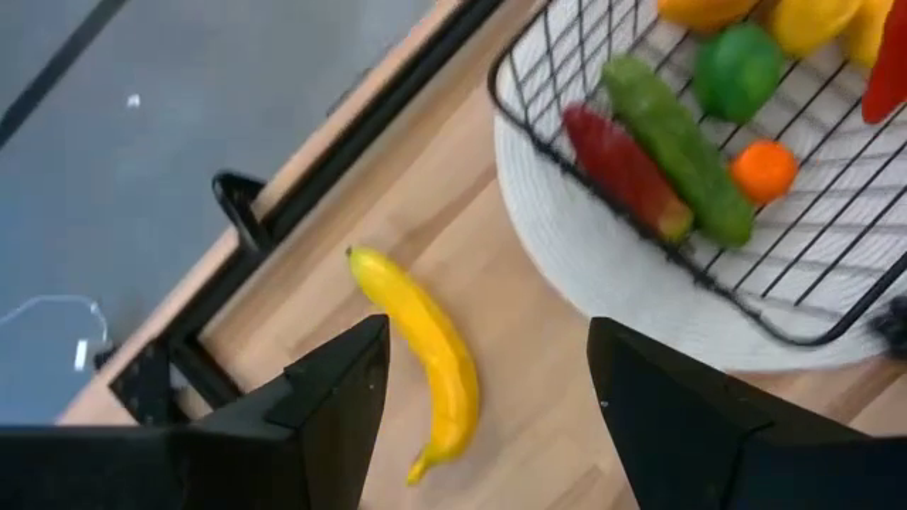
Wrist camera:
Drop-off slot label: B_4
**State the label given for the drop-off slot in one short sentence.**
The drop-off slot label is B_4.

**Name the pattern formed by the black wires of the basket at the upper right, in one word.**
Grid

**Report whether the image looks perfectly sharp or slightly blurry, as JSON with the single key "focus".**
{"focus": "slightly blurry"}

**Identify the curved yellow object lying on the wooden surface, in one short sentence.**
It is a banana.

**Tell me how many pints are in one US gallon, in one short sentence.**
There are eight pints in one US gallon.

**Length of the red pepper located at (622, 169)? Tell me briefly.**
Estimated 12.5 centimetres.

